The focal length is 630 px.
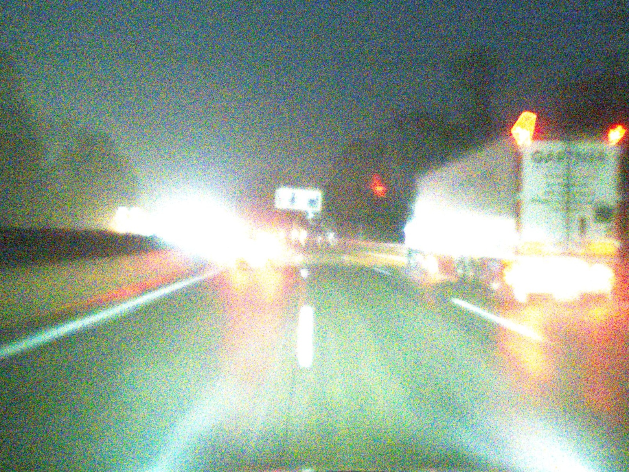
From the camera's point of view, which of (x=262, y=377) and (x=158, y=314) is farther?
(x=158, y=314)

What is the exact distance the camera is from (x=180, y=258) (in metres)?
26.7

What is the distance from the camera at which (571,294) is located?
46.1 feet

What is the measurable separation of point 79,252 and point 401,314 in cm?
925

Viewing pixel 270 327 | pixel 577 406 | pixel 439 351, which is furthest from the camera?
pixel 270 327

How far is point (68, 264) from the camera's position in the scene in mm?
14240

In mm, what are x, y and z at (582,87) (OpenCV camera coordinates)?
(5886, -3105, 13682)

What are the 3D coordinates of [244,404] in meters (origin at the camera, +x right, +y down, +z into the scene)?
(-0.64, 1.49, 5.92)

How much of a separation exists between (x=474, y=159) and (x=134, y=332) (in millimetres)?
11959

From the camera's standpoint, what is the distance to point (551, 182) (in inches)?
546

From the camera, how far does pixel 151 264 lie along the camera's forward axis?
21264 mm

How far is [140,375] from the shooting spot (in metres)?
7.30

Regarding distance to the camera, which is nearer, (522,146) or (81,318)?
(81,318)

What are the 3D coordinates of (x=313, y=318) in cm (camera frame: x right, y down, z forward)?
(-1, 151, 1225)

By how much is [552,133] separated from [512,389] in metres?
8.82

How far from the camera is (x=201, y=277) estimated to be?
24.5 m

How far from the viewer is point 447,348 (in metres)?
8.83

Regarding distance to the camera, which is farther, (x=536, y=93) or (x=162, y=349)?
(x=536, y=93)

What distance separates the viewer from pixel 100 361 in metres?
8.03

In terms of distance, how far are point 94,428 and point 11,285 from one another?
7.08 meters

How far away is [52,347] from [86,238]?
37.4 ft

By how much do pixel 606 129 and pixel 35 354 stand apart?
12.1m

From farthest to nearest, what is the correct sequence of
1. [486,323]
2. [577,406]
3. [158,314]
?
[158,314], [486,323], [577,406]
